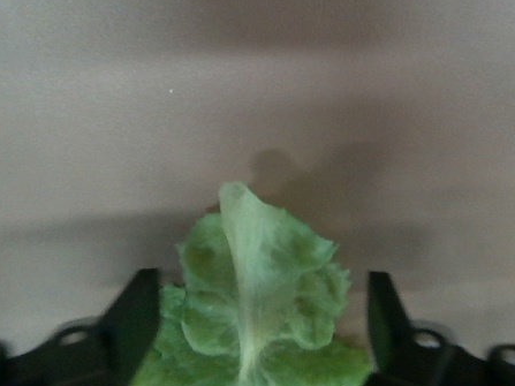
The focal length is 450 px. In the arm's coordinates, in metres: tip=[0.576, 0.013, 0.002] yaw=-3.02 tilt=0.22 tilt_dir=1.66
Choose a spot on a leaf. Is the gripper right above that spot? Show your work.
Leaf: pixel (254, 305)
Spot straight below the gripper: (267, 289)
Error right in the image ≈ -0.003 m
Error up in the image ≈ 0.005 m, ignoring height (the point only appears below the landing spot because of the viewpoint)
Image right, in the arm's axes = (cos(yaw), sin(yaw)) = (cos(-3.02), sin(-3.02)) = (-0.993, -0.121)
Image up, in the arm's axes = (-sin(yaw), cos(yaw)) = (0.121, -0.993)
Move = error right * image right + error up * image up = -0.003 * (-0.993, -0.121) + 0.005 * (0.121, -0.993) = (0.004, -0.005) m
New position = tip + move = (0.576, 0.013) + (0.004, -0.005) = (0.580, 0.008) m
Distance to move = sqrt(0.004^2 + (-0.005)^2) = 0.006 m
Lined up (within 0.02 m)? 0.006 < 0.02, so yes
